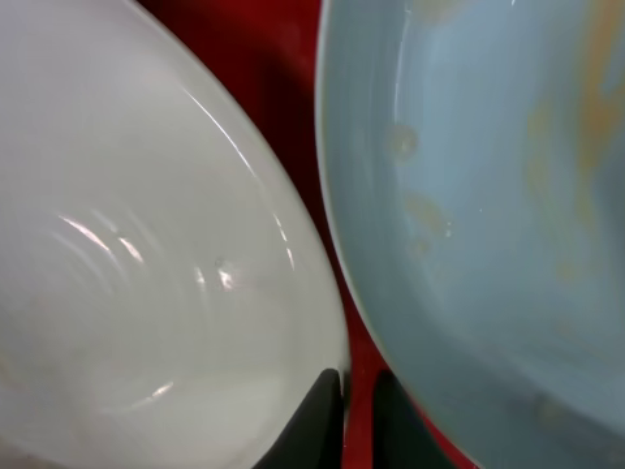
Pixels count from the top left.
> Which way must you shift to be aligned with the white plate seen at column 113, row 261: left or right?
left
> How much more forward travel do the fingers need to be level with the white plate seen at column 113, row 261? Round it.
approx. 3 centimetres
